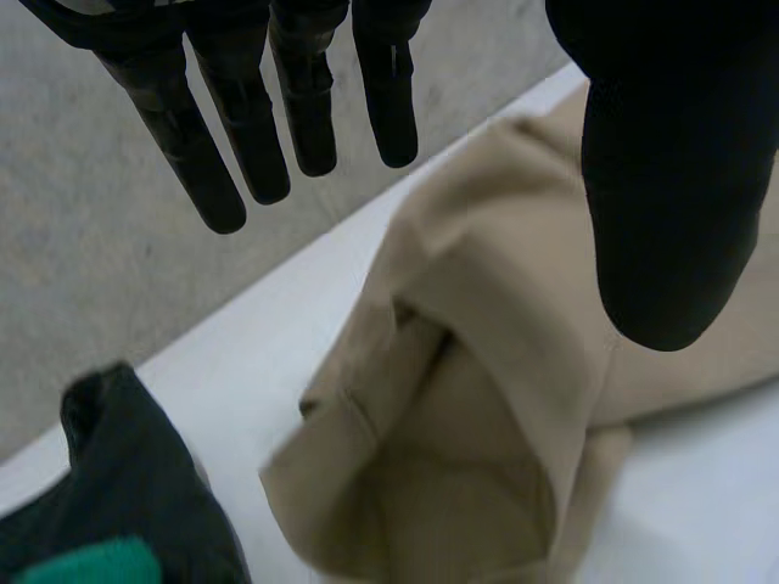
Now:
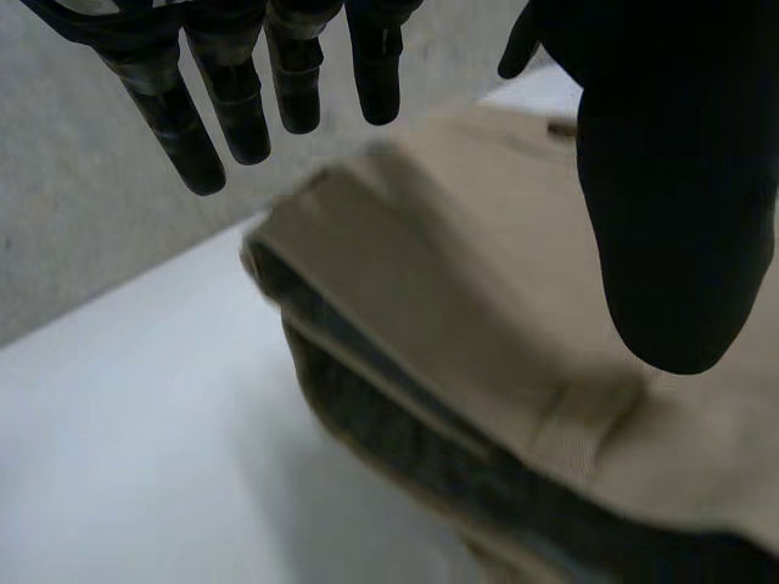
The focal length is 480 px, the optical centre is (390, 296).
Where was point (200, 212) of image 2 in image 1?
[319, 205]
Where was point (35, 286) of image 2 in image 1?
[174, 292]
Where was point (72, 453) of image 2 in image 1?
[255, 447]
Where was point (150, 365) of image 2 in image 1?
[310, 355]
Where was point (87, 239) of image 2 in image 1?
[217, 241]
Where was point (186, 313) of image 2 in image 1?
[331, 302]
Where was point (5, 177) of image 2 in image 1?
[144, 184]
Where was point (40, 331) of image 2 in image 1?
[182, 338]
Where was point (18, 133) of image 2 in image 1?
[154, 139]
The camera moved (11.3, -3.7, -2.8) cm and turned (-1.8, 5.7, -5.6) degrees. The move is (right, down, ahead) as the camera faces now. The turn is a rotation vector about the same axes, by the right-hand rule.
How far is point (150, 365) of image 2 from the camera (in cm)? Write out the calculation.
Same point in image 1: (310, 355)
Lens distortion: small
Without the rotation = (310, 355) rotated by (1.8, -5.7, 5.6) degrees = (256, 330)
Shift in x = 256 - 150 = 106 px
Pixels from centre = 256 - 390 = -134 px
Depth = (focal length × move right - pixels from centre × move ahead) / shift = (480 × 11.3 - (-134) × (-2.8)) / 106 = (5424 - 375.2) / 106 = 5048.8 / 106 = 47.6 cm
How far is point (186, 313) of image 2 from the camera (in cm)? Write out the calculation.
Same point in image 1: (331, 302)
Lens distortion: small
Without the rotation = (331, 302) rotated by (1.8, -5.7, 5.6) degrees = (282, 279)
Shift in x = 282 - 186 = 96 px
Pixels from centre = 282 - 390 = -108 px
Depth = (focal length × move right - pixels from centre × move ahead) / shift = (480 × 11.3 - (-108) × (-2.8)) / 96 = (5424 - 302.4) / 96 = 5121.6 / 96 = 53.4 cm
